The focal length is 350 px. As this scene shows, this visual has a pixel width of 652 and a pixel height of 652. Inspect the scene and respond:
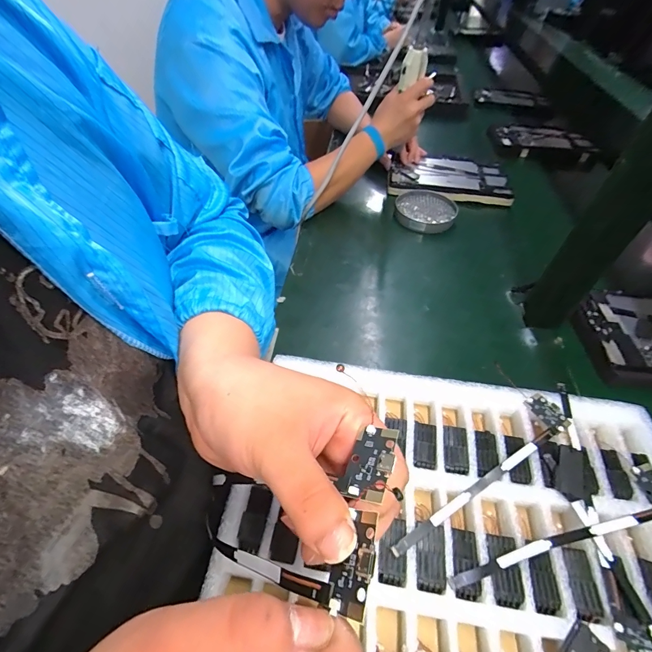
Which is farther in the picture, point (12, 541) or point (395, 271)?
point (395, 271)

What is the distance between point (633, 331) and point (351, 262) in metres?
0.42

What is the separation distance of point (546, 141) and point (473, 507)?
3.514ft

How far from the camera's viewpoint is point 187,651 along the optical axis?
115 millimetres

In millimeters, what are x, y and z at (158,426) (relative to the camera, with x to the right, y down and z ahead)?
(-108, 65, 226)

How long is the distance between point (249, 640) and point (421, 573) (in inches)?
6.38

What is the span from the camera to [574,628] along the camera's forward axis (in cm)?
21.3

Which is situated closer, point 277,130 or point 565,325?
point 565,325

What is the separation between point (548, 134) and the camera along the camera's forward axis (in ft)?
3.23

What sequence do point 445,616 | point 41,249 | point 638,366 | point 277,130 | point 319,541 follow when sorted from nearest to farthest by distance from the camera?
point 319,541, point 41,249, point 445,616, point 638,366, point 277,130

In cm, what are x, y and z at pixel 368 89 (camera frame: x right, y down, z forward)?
(13.4, -75.0, 110.5)

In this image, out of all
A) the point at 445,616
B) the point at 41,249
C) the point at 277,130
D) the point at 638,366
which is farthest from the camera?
the point at 277,130

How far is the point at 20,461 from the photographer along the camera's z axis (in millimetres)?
167

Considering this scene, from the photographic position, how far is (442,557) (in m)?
0.24

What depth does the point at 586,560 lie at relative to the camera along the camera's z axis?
0.24 metres

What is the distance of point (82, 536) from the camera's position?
0.593 ft

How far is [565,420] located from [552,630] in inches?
5.96

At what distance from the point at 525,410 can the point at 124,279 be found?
1.065ft

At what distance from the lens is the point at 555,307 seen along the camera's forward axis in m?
0.50

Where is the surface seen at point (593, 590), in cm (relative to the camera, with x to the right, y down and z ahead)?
(17.5, 17.3, 22.8)

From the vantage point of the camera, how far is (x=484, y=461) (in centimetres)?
28.0

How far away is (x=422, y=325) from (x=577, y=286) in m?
0.22
